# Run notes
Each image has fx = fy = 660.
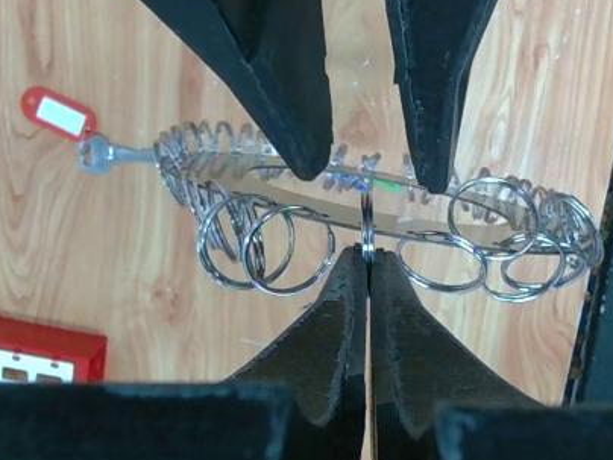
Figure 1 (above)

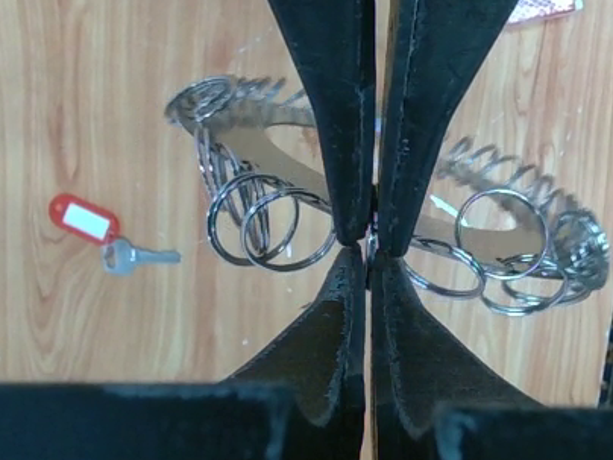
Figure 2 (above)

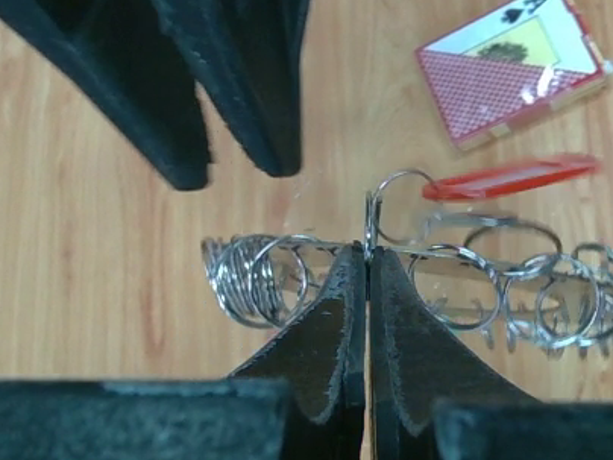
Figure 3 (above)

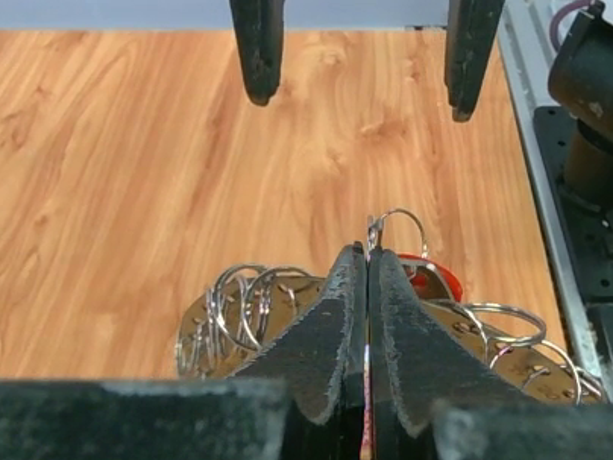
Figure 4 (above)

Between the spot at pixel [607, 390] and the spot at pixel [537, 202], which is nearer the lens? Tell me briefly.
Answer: The spot at pixel [607, 390] is in front.
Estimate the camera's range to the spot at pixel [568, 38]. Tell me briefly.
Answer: The camera is 396 mm from the spot at pixel [568, 38].
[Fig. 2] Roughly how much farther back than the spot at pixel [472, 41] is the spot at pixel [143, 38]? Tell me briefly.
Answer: About 323 mm further away.
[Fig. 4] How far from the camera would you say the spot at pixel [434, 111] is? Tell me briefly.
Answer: The spot at pixel [434, 111] sits about 565 mm away.
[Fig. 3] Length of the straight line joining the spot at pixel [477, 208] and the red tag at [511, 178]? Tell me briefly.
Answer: I get 26 mm.
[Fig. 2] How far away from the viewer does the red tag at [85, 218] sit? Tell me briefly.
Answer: Looks like 443 mm.
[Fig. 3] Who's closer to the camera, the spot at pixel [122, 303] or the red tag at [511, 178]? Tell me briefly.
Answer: Going with the red tag at [511, 178].
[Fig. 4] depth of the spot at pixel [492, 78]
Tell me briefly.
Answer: About 592 mm from the camera.
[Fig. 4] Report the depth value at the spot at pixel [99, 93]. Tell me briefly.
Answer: About 611 mm from the camera.
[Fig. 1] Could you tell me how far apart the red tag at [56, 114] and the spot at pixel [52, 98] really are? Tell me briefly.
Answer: Roughly 11 mm in a straight line.
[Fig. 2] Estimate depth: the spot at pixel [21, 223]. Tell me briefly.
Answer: The camera is 454 mm from the spot at pixel [21, 223].
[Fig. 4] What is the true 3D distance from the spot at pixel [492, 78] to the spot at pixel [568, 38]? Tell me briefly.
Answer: ~197 mm
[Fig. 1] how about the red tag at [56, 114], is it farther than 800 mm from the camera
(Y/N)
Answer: N
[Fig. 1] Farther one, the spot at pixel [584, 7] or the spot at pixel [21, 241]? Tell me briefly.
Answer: It's the spot at pixel [21, 241].
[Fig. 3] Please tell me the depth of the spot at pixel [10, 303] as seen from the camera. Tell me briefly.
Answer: The spot at pixel [10, 303] sits about 529 mm away.
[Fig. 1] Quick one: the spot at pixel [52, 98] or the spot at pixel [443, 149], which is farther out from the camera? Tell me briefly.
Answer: The spot at pixel [52, 98] is the farther one.
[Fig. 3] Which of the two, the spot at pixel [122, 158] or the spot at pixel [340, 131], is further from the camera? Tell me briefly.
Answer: That would be the spot at pixel [122, 158].
